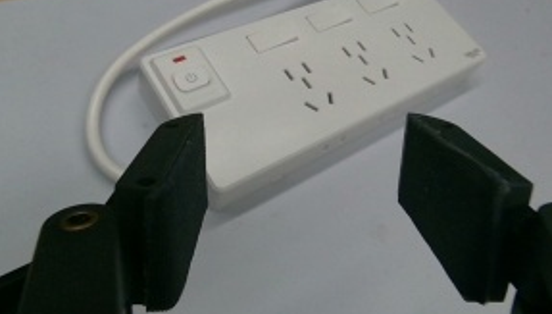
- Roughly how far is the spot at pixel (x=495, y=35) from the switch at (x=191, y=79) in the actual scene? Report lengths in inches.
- 10.2 in
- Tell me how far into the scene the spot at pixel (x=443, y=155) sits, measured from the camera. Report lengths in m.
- 0.090 m
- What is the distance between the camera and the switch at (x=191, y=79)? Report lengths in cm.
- 21.4 cm
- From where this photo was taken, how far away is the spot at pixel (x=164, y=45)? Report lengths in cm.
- 25.3 cm
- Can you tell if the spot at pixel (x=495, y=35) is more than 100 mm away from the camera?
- yes
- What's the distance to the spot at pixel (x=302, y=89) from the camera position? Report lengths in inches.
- 9.1 in
